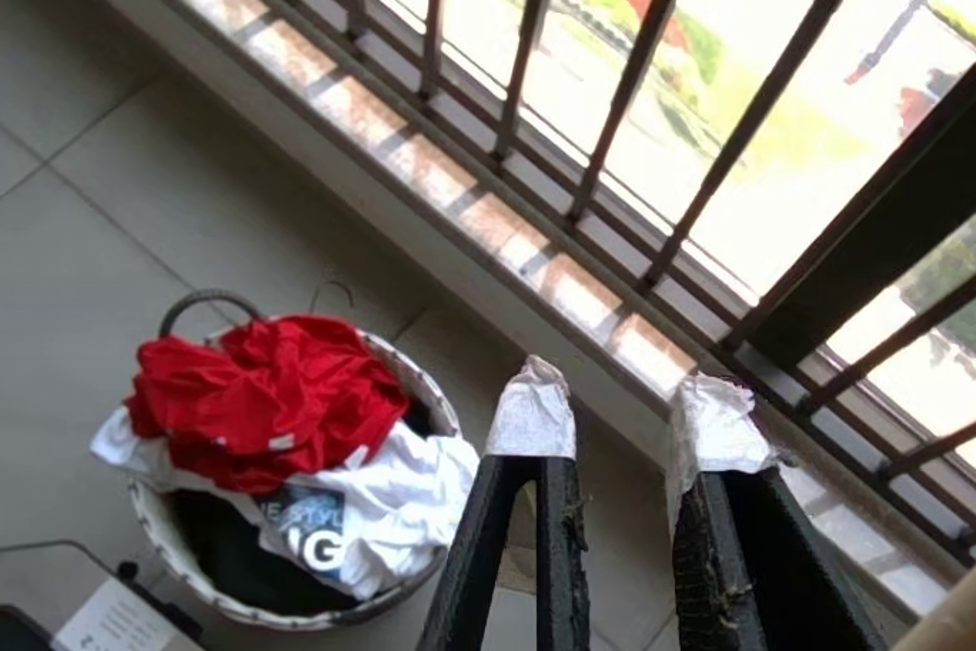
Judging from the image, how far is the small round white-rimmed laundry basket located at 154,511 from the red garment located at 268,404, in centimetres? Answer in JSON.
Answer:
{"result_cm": 20.3}
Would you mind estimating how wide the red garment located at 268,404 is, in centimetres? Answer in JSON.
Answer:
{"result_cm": 17.7}
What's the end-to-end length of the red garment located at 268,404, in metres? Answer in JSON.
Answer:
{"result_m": 0.292}
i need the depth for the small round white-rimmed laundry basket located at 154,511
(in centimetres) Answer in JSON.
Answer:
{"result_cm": 103.2}
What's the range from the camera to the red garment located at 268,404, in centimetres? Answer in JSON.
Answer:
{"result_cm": 96.1}
